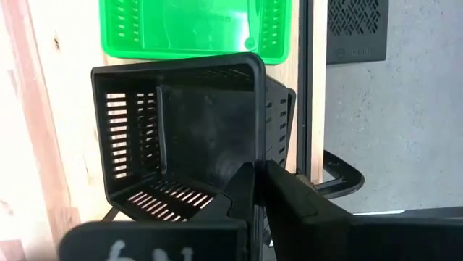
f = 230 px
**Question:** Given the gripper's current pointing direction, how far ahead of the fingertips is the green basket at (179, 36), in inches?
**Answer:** 8.4 in.

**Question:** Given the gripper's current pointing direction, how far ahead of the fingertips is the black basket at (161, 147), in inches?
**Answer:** 4.2 in.

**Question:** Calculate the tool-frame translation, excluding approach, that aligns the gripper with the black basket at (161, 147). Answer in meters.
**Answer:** To line the gripper up with the black basket at (161, 147) in its own frame, it should move 0.078 m to the left and 0.037 m down.

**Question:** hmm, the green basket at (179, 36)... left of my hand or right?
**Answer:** Left, as far as I can tell.

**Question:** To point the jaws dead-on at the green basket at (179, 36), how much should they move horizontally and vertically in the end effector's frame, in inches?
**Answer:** It's 3.0 in to the left and 2.5 in up in the gripper's frame.

